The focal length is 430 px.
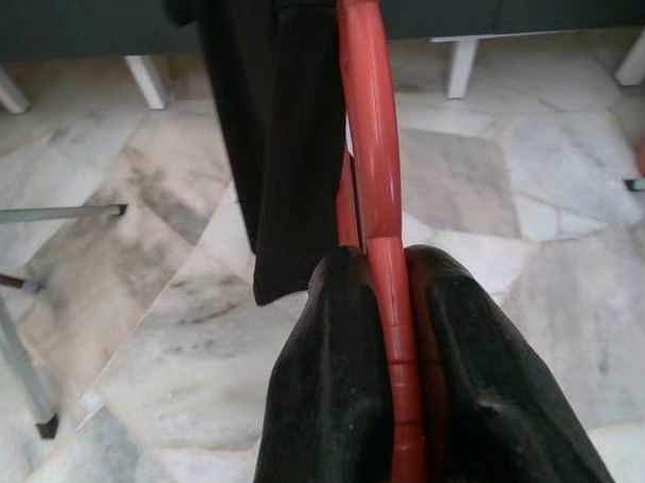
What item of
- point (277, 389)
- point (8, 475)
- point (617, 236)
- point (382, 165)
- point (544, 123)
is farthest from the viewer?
point (544, 123)

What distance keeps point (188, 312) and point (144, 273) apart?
0.460 ft

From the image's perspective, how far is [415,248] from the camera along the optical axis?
0.289 feet

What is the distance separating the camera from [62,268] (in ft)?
2.96

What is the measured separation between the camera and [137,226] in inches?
37.20

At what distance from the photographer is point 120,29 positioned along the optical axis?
840 millimetres

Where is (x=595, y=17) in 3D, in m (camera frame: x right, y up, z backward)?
(0.513, 0.422, -0.809)

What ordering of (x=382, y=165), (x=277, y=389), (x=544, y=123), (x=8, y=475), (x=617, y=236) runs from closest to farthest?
(x=277, y=389), (x=382, y=165), (x=8, y=475), (x=617, y=236), (x=544, y=123)

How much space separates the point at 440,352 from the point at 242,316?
30.67 inches

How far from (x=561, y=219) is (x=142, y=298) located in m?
0.86

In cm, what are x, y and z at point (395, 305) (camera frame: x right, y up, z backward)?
(1.3, -1.1, -7.5)

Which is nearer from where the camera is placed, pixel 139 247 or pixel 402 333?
pixel 402 333

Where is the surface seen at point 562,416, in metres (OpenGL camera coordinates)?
(0.032, -0.023, -0.057)

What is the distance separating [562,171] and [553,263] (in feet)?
0.76

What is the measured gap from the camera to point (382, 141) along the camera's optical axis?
0.275 feet

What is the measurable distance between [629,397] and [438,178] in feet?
1.70

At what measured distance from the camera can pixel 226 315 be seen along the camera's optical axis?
818mm

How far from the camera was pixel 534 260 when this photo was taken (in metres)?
0.84

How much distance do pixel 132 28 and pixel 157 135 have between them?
297 mm

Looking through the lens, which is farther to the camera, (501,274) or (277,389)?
(501,274)

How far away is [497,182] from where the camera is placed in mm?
930

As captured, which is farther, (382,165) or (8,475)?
(8,475)

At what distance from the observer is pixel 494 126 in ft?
3.31
